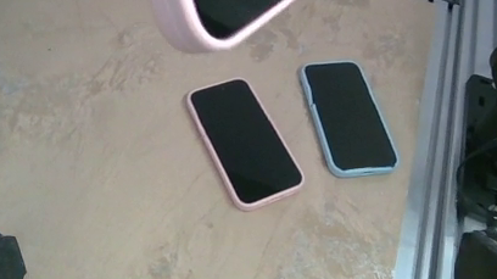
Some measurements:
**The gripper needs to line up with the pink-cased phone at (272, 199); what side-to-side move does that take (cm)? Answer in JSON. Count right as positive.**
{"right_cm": 3.5}

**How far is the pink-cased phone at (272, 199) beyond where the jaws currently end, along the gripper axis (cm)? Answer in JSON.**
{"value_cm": 29.7}

